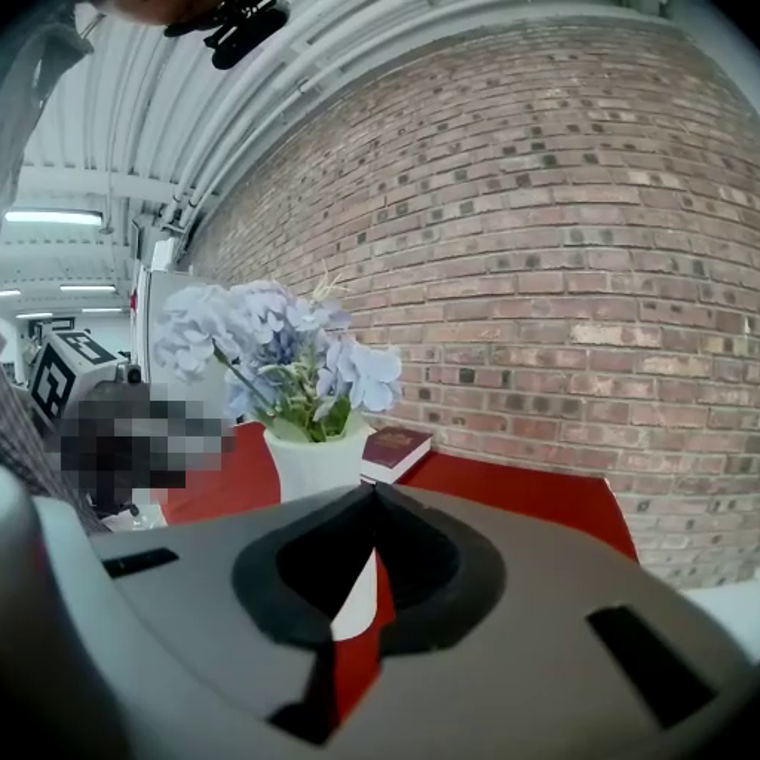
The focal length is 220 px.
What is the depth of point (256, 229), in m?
1.134
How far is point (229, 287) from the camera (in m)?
1.231
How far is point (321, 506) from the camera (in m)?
0.078
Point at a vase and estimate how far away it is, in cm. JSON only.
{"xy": [308, 468], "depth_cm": 14.5}
